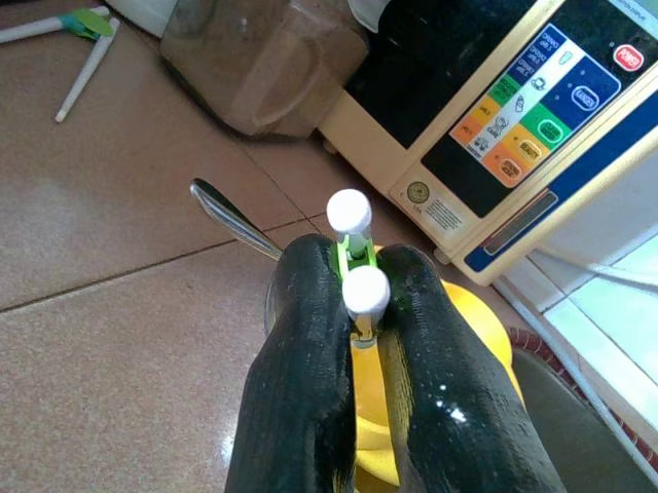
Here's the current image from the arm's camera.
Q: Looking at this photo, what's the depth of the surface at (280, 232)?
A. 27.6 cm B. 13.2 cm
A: A
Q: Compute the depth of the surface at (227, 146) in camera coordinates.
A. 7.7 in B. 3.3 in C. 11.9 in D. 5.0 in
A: C
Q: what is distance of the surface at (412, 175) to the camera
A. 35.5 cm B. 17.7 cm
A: A
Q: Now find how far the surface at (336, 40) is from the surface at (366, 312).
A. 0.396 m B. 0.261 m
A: B
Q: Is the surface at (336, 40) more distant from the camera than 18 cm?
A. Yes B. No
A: A
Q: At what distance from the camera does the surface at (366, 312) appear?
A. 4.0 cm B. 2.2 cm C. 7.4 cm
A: C
